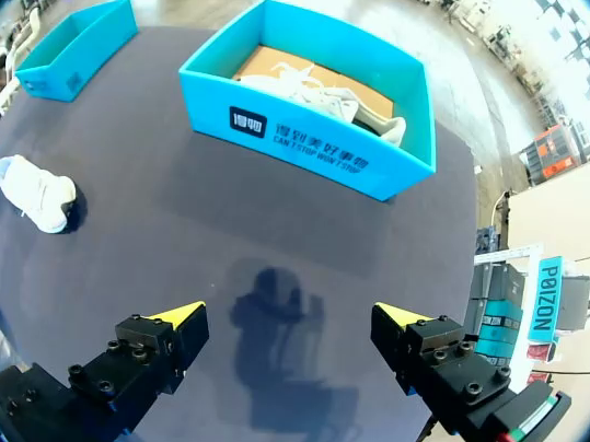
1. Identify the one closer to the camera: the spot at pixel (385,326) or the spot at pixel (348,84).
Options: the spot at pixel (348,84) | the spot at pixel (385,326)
the spot at pixel (385,326)
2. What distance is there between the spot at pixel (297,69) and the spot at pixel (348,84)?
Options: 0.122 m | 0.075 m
0.122 m
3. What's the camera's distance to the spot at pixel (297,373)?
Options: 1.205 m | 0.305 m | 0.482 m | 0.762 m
0.305 m
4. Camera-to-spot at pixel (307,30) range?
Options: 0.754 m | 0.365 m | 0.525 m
0.365 m
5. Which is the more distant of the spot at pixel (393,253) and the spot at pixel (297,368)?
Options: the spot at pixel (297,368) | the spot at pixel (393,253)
the spot at pixel (393,253)
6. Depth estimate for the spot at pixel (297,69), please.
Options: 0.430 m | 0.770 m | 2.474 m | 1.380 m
0.430 m
